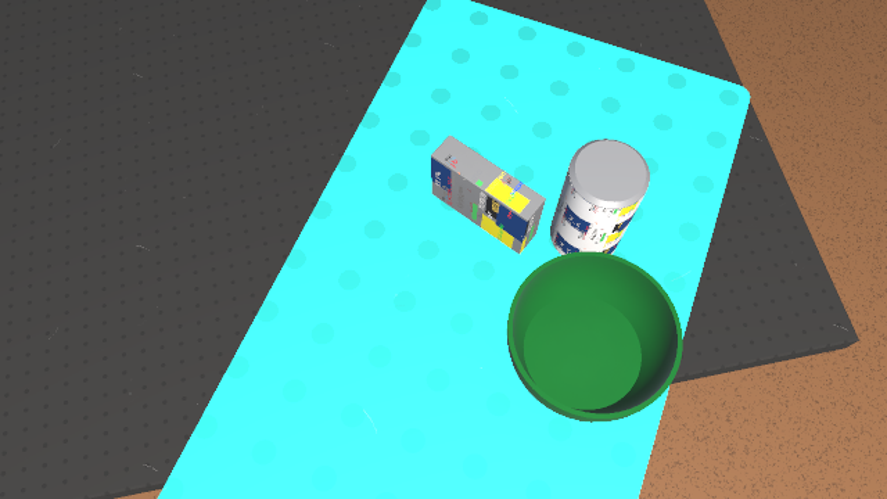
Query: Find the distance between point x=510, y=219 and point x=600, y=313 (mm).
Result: 120
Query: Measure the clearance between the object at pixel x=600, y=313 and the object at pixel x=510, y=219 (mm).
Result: 38
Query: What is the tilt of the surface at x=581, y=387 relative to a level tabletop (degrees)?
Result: 0
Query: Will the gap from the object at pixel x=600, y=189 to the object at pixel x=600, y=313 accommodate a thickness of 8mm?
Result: yes
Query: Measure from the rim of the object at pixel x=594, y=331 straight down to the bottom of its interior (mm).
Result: 57
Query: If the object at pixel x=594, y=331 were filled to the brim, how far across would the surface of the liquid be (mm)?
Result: 135
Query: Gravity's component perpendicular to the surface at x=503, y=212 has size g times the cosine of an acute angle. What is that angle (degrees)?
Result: 89
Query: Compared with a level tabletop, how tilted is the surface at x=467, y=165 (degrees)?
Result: 0
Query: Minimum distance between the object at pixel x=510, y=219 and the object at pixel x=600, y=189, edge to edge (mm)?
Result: 13
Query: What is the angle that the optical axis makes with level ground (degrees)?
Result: 66
